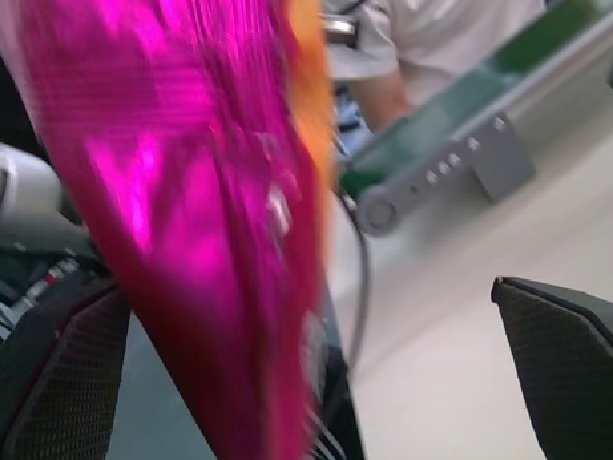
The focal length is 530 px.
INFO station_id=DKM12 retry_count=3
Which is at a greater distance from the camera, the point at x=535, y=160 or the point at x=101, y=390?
The point at x=535, y=160

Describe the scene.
A shiny magenta item with an orange edge fills much of the left side, close to the camera and blurred. Behind it are a pale surface, a green strip with a grey metal edge, and part of a person in light clothing. Dark ridged gripper fingers show at both sides.

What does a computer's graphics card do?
It processes and renders images for display on a screen.

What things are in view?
Shiny magenta item, green belt-like strip with a metal edge, dark gripper fingers, cable, part of a person.

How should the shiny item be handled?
Gently, without squeezing hard.

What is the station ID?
DKM12

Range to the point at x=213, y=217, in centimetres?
Approximately 9.0 centimeters

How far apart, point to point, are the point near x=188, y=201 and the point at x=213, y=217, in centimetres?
Approximately 0.6 centimeters

